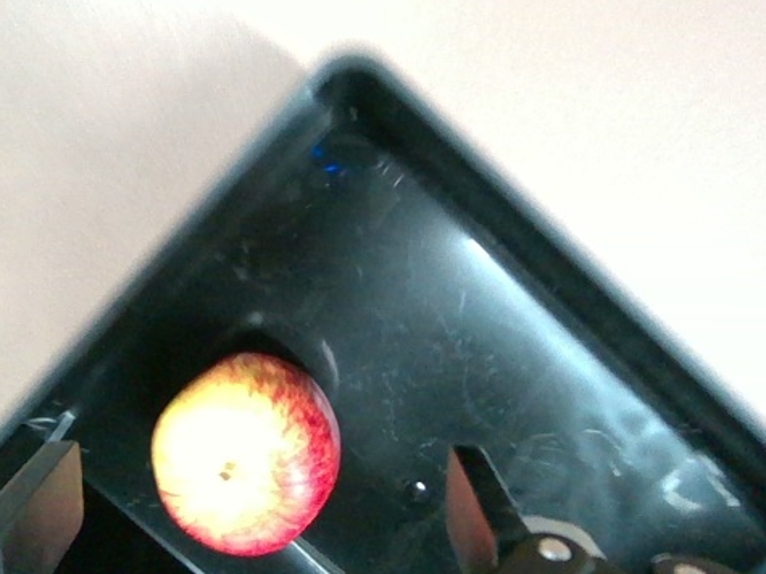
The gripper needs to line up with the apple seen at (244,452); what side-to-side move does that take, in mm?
11 millimetres to the left.
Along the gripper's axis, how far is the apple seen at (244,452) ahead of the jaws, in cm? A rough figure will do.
6 centimetres.
